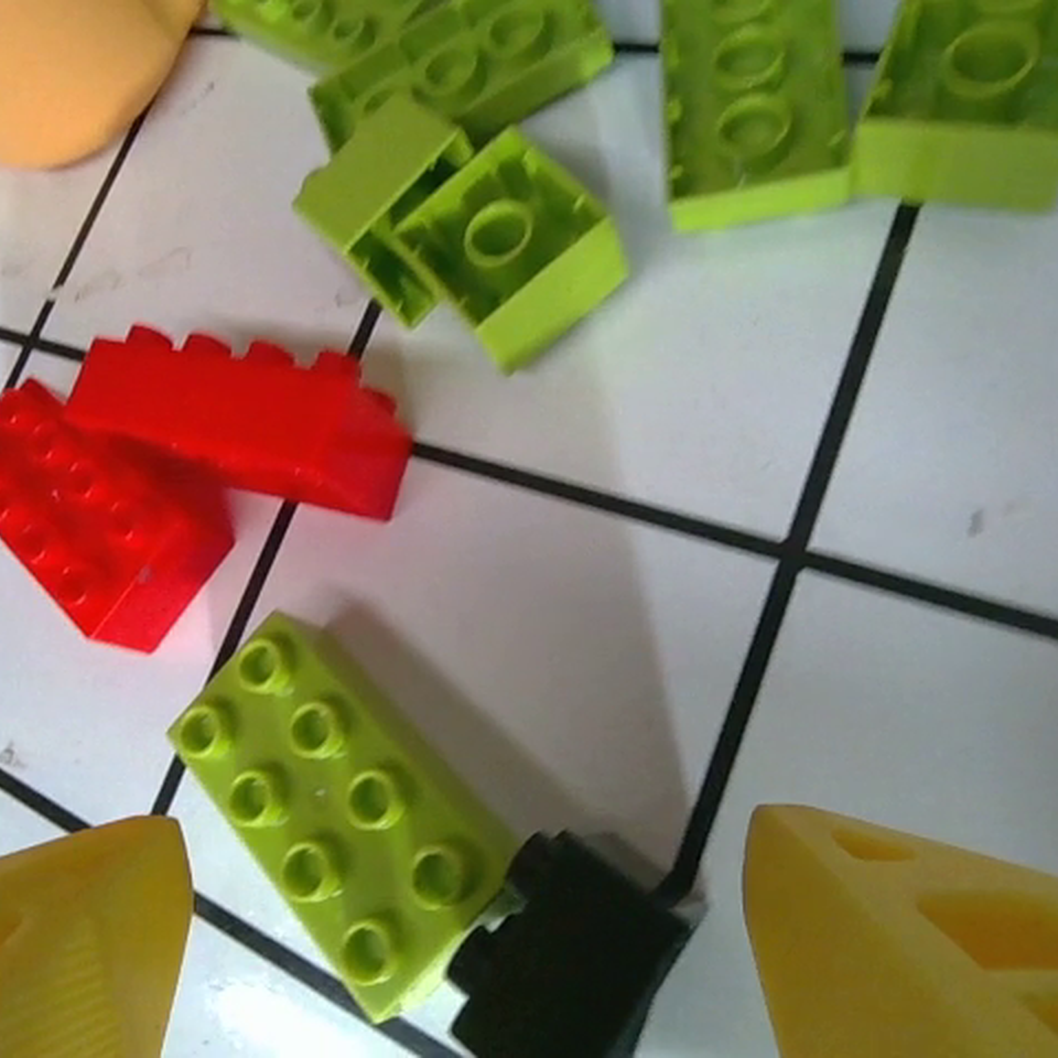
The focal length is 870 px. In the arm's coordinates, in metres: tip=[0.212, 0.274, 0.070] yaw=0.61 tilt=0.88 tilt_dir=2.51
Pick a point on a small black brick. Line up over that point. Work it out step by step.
Small black brick: at (567, 953)
Going straight down, the gripper lands at: (542, 857)
Offset right in the image ≈ 0.003 m
Offset up in the image ≈ -0.012 m
Image right, in the arm's axes = (cos(yaw), sin(yaw)) = (cos(0.61), sin(0.61)) = (0.820, 0.573)
Image up, in the arm's axes = (-sin(yaw), cos(yaw)) = (-0.573, 0.820)
Move = offset right * image right + offset up * image up = 0.003 * (0.820, 0.573) + (-0.012) * (-0.573, 0.820) = (0.009, -0.008) m
New position = tip + move = (0.212, 0.274) + (0.009, -0.008) = (0.221, 0.266) m
Distance to move = sqrt(0.009^2 + (-0.008)^2) = 0.012 m
Lined up before moving (within 0.02 m)? 0.012 < 0.02, so yes
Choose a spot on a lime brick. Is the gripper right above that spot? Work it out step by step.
Lime brick: at (333, 838)
Going straight down, the gripper lands at: (542, 857)
Offset right in the image ≈ -0.037 m
Offset up in the image ≈ 0.004 m
Image right, in the arm's axes = (cos(yaw), sin(yaw)) = (cos(0.61), sin(0.61)) = (0.820, 0.573)
Image up, in the arm's axes = (-sin(yaw), cos(yaw)) = (-0.573, 0.820)
Move = offset right * image right + offset up * image up = -0.037 * (0.820, 0.573) + 0.004 * (-0.573, 0.820) = (-0.033, -0.018) m
New position = tip + move = (0.212, 0.274) + (-0.033, -0.018) = (0.179, 0.256) m
Distance to move = sqrt((-0.033)^2 + (-0.018)^2) = 0.038 m
Lined up (within 0.02 m)? 0.038 >= 0.02, so no
